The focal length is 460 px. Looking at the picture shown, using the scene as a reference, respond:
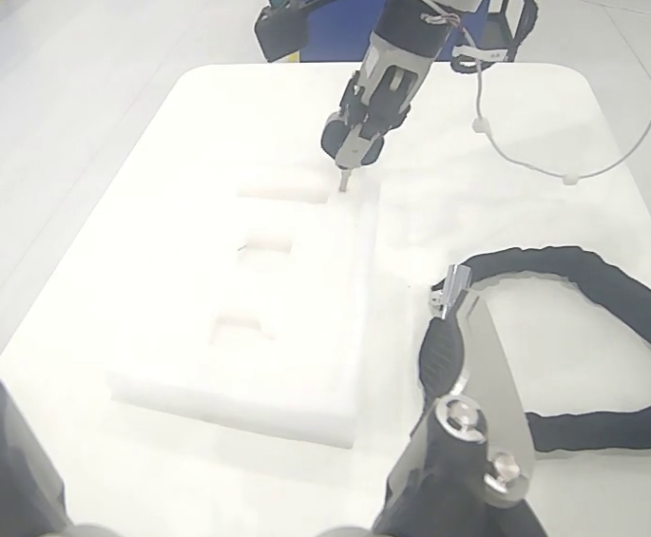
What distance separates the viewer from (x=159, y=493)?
315 millimetres

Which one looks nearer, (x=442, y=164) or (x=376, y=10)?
(x=442, y=164)

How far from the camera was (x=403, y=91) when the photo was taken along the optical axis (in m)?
0.39

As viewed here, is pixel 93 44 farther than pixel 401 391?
Yes

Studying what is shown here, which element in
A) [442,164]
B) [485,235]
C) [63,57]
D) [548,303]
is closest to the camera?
[548,303]

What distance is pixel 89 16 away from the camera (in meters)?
2.37

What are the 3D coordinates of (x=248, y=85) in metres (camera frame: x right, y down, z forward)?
(-0.117, -0.284, 0.697)

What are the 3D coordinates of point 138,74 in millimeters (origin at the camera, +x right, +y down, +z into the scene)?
(-840, -893, 1950)

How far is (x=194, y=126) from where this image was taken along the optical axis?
0.62 metres

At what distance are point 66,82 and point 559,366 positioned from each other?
226.0 centimetres

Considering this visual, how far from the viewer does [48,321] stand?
1.312 feet

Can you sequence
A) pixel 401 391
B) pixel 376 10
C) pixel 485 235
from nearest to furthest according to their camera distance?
pixel 401 391
pixel 485 235
pixel 376 10

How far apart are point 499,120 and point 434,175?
13.9cm

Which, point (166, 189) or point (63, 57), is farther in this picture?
point (63, 57)

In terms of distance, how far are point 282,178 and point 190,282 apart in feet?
0.53

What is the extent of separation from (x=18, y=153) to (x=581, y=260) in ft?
6.16

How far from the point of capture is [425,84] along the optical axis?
68.1cm

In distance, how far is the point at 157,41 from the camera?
7.043 ft

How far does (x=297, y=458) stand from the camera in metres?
0.34

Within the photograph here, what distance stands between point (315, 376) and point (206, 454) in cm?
10.3

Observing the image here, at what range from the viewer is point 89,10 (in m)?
2.42

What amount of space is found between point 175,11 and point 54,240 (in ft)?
5.52

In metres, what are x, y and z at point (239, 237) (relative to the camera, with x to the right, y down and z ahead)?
(-0.085, -0.031, 0.450)
